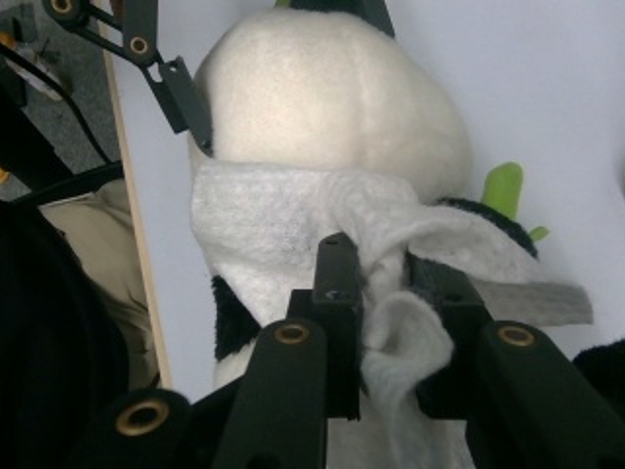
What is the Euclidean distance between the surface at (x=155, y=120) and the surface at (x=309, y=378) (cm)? 28.2 cm.
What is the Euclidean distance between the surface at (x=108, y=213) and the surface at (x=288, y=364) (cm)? 36.5 cm.
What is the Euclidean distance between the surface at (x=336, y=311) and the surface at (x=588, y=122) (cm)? 26.5 cm.
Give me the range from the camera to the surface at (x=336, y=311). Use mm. 76 mm.
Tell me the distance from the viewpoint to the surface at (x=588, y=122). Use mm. 259 mm.
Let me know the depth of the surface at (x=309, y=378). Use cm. 6.0 cm.
